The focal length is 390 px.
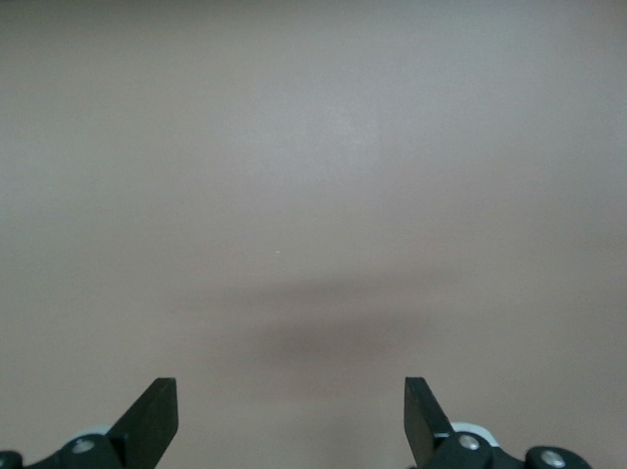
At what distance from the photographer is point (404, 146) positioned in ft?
1.928

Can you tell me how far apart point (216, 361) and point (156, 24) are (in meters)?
0.539

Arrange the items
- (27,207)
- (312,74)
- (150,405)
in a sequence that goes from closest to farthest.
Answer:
1. (150,405)
2. (312,74)
3. (27,207)

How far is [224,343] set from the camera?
0.636 metres

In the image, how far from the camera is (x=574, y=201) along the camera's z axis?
585 mm

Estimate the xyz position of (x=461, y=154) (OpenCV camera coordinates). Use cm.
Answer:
(22.4, -12.1, 58.5)

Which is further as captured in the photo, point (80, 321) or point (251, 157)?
point (80, 321)

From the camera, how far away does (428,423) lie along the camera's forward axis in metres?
0.115

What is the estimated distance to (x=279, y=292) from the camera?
62.3 cm

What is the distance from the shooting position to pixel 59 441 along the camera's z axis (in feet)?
2.188

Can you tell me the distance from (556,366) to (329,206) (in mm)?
450

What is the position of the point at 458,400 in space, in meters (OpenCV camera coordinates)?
(0.238, 0.274, 0.628)

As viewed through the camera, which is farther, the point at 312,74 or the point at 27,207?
the point at 27,207

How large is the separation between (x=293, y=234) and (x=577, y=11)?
528 millimetres

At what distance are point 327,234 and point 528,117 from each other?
0.350m

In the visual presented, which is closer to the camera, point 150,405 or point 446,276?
point 150,405

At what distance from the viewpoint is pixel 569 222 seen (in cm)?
58.9

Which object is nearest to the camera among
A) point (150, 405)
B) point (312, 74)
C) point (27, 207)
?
point (150, 405)

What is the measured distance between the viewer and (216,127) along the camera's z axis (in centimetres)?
59.7

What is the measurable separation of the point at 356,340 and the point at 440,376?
0.150 m

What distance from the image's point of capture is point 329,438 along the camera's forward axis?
0.645 meters

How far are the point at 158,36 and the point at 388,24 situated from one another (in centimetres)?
34.5

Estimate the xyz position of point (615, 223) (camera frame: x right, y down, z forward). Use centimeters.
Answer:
(46.5, -1.7, 58.6)
